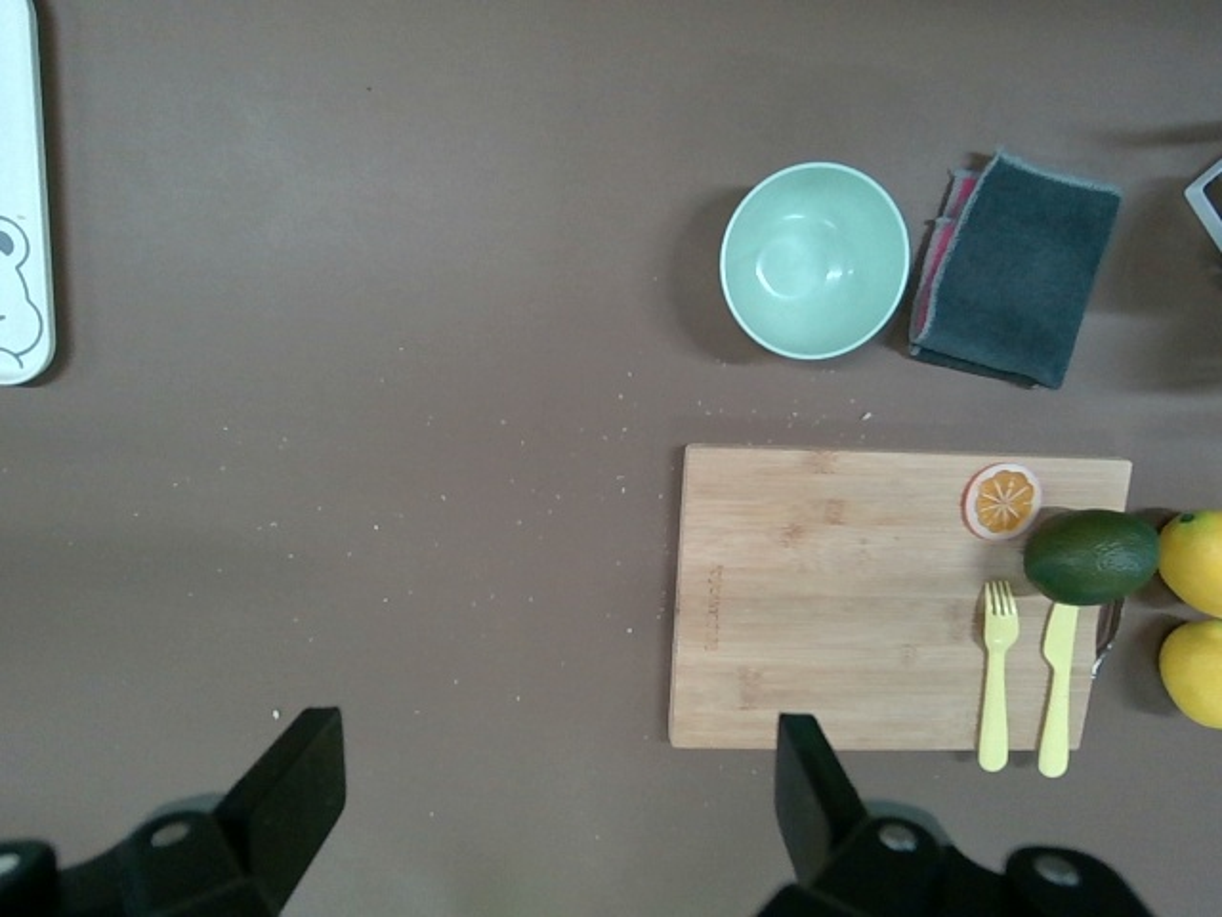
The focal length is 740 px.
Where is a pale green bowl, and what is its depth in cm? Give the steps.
Pixel: (816, 237)
Endpoints: (815, 163), (815, 358)
Span in pixels = 358 − 163 = 195 px
Actual span ≈ 12.0 cm
Distance from the camera = focal length × actual span / span in pixels = 740 × 12.0 / 195 = 45.5 cm
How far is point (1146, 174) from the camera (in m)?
0.51
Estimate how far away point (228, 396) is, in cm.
51.9
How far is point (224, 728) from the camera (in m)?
0.57
